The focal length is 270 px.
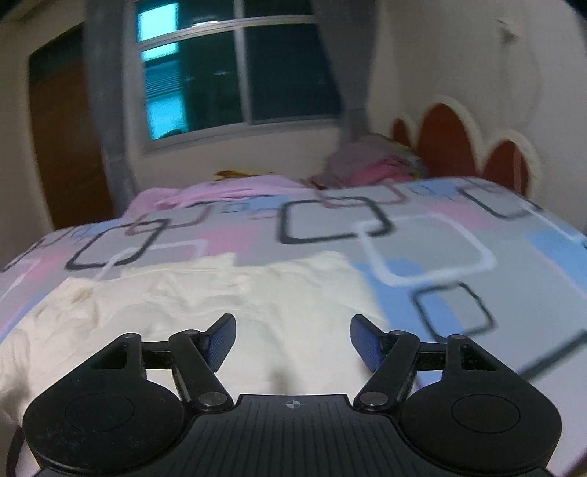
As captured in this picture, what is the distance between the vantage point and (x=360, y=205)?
0.696 meters

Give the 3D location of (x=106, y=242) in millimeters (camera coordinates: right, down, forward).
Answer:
(-527, -31, 634)

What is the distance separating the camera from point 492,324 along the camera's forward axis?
291mm

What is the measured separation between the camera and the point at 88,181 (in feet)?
5.821

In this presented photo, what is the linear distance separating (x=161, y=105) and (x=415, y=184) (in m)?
1.955

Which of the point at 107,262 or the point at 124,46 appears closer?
the point at 107,262

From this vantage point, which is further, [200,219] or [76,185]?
[76,185]

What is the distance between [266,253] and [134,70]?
6.953 feet

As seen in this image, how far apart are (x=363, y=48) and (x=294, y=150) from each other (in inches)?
40.08

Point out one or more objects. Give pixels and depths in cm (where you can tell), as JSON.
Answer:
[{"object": "scalloped red-brown headboard", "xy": [447, 135], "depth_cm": 130.3}, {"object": "bedspread", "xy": [440, 235], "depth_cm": 51.9}, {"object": "dark window", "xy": [234, 73]}, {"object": "garment", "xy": [219, 300]}]

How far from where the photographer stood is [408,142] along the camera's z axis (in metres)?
1.741

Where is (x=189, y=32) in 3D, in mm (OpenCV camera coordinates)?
(-818, -1716, 1494)

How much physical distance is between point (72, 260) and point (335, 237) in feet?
2.229

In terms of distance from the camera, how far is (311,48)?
5.600ft

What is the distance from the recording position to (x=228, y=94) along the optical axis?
1800 mm

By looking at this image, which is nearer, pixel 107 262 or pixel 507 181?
pixel 107 262

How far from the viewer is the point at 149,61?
1539 mm

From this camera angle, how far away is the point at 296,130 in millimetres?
1962
